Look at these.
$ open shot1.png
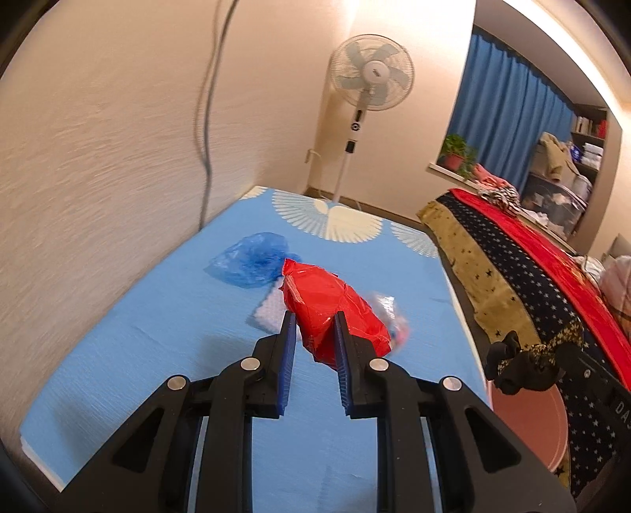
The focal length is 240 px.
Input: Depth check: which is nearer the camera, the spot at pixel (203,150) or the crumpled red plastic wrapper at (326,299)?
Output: The crumpled red plastic wrapper at (326,299)
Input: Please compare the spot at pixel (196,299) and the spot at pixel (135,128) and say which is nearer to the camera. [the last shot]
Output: The spot at pixel (135,128)
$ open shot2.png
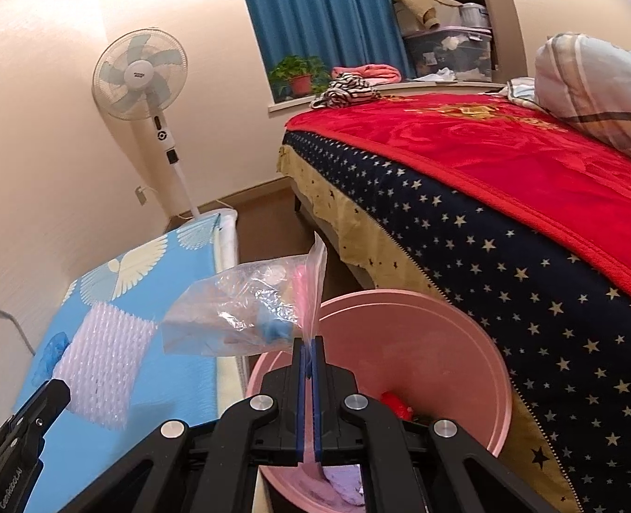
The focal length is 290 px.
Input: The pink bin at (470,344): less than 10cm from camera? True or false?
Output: False
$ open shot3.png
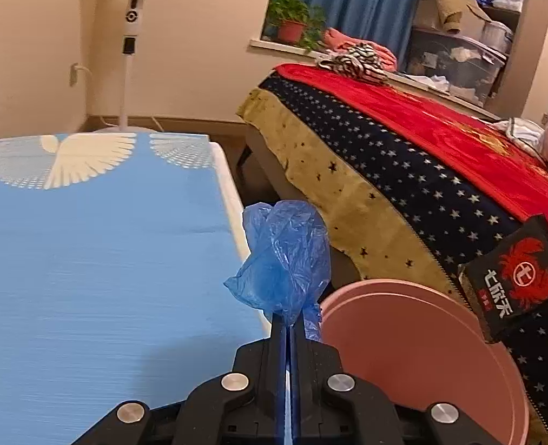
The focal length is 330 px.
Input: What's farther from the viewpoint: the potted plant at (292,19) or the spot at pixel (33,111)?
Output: The potted plant at (292,19)
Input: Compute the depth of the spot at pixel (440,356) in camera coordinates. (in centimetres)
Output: 35.3cm
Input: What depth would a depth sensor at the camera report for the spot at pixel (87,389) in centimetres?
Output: 18.1cm
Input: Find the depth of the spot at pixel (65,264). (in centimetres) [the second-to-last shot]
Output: 54.8cm
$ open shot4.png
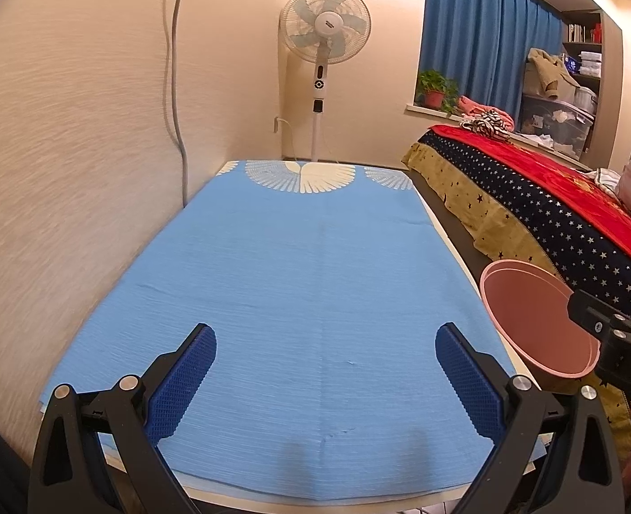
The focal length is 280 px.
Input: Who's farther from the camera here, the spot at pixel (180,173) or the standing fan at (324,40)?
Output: The standing fan at (324,40)
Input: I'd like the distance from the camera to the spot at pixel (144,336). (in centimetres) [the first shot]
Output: 19.2cm
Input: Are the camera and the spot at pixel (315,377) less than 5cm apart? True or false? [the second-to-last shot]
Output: False
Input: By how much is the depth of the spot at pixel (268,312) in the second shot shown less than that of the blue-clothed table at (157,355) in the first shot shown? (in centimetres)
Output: 6.6cm
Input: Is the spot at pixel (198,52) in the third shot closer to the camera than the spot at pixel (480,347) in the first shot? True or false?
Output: False
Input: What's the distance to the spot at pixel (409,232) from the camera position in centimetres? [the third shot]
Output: 44.3cm
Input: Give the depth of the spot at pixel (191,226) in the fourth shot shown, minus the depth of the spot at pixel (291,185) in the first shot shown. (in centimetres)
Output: -70.1cm
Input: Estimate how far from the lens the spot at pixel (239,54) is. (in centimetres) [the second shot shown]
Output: 121.1cm
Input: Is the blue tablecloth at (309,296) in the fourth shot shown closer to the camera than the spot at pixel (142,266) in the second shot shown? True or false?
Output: True
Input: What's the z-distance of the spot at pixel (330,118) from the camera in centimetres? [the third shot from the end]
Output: 69.4cm
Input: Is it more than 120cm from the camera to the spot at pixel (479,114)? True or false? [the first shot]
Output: True
